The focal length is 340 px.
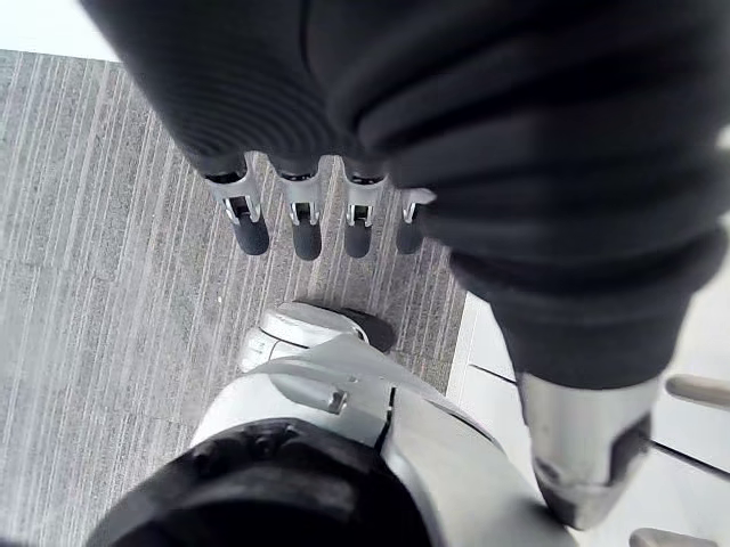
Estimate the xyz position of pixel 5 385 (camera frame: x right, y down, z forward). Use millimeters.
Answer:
(-688, 187, 631)

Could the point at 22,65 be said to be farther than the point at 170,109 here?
Yes

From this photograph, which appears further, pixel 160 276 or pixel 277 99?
pixel 160 276

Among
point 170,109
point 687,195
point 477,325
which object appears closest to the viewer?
point 687,195

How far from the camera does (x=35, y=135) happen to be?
24.91 inches

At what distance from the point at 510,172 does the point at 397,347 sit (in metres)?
0.594

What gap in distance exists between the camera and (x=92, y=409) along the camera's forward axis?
0.632m

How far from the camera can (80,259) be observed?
0.630 m

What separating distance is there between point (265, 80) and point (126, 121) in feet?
2.515

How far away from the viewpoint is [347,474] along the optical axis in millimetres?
74

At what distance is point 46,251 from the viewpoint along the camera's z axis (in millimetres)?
631

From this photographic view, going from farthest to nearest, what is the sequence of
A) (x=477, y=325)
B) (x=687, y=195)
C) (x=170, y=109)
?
(x=477, y=325) → (x=170, y=109) → (x=687, y=195)

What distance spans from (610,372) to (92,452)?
857 mm

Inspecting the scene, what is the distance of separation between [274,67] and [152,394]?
2.408 ft

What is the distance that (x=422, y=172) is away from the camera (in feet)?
0.206

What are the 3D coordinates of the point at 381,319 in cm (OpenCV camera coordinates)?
(1.2, 6.4, 63.3)

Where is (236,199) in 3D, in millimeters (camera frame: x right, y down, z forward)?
(-60, -37, 150)

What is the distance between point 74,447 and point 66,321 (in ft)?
0.766

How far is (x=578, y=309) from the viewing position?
0.058m

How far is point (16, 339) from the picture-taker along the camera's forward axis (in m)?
0.631

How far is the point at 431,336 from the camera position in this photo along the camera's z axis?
0.630 meters

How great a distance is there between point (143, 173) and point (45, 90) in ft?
0.817
